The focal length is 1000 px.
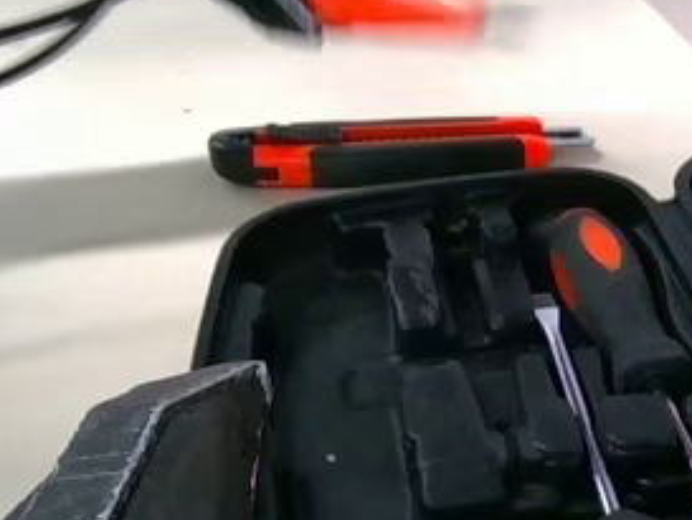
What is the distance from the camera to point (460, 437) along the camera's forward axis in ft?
0.820

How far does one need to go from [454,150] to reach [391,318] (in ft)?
0.339

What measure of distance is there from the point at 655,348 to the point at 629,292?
0.028 metres

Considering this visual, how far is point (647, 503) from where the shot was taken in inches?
9.20

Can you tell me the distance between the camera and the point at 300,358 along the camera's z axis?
30.7 cm

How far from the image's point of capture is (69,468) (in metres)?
0.071

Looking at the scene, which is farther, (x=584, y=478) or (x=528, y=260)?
(x=528, y=260)

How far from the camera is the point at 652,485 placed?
9.26 inches

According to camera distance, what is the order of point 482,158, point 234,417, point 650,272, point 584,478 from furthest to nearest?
point 482,158 > point 650,272 > point 584,478 > point 234,417

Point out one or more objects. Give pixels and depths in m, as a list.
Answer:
- utility knife (391, 153): 0.396 m

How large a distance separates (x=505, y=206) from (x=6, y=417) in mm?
171

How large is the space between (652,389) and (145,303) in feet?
0.604

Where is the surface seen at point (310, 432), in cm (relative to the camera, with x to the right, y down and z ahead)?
(-0.9, 4.7, 27.6)

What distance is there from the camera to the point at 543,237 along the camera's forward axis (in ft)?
1.106

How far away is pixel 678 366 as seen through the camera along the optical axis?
25.8 cm

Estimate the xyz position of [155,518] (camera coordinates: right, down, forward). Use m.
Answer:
(-0.013, 0.018, 0.070)

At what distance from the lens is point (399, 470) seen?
0.259m

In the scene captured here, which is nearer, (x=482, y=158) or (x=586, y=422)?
(x=586, y=422)
